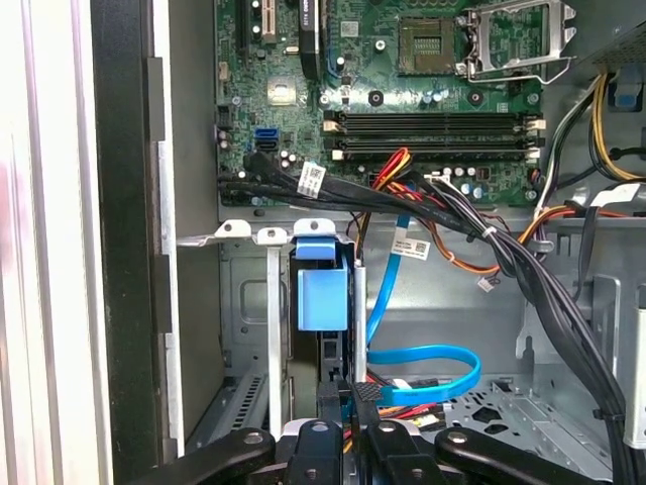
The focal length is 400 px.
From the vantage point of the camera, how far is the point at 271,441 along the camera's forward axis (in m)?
0.10

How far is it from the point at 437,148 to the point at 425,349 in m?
0.15

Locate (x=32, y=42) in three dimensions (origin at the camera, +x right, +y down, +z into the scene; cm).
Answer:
(-10.6, -7.5, 14.6)

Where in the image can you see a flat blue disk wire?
[429,352]

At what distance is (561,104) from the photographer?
30.7cm

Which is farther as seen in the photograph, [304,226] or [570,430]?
[570,430]

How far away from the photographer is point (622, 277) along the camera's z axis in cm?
22.0

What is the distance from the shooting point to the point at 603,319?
0.23 meters

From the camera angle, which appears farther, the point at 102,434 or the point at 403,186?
the point at 403,186

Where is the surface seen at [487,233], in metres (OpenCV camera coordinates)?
(0.100, -0.008, 0.239)

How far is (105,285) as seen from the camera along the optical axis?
0.15 m

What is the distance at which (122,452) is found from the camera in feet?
0.52

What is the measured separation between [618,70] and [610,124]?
4.5 centimetres

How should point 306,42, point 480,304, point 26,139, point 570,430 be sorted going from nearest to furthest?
point 26,139 → point 306,42 → point 570,430 → point 480,304

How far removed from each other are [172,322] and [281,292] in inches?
1.82

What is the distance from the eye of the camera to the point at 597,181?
0.31m

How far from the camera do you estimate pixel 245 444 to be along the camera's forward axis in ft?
0.34

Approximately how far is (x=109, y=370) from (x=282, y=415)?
0.245 ft
